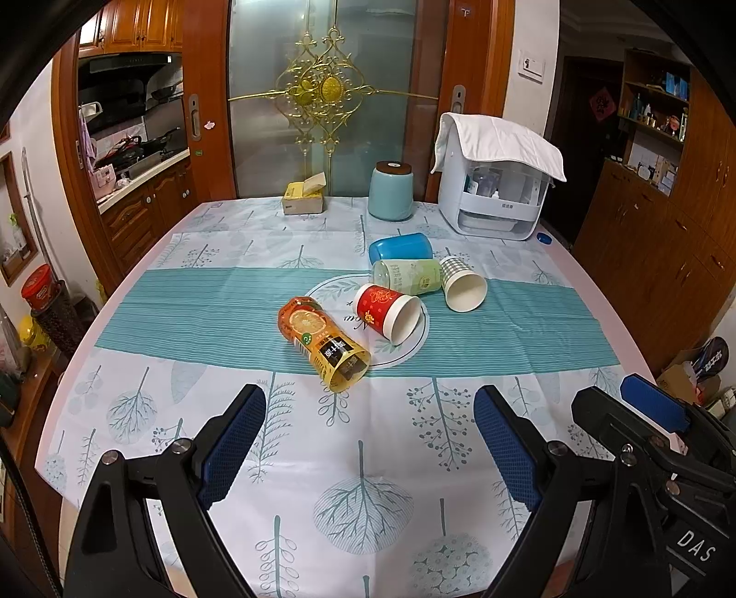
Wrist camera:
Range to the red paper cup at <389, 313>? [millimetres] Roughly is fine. Around 359 mm.
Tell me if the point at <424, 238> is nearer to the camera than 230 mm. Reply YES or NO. NO
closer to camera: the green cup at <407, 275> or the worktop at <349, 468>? The worktop, I think.
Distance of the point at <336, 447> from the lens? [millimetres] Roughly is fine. Somewhere near 282 mm.
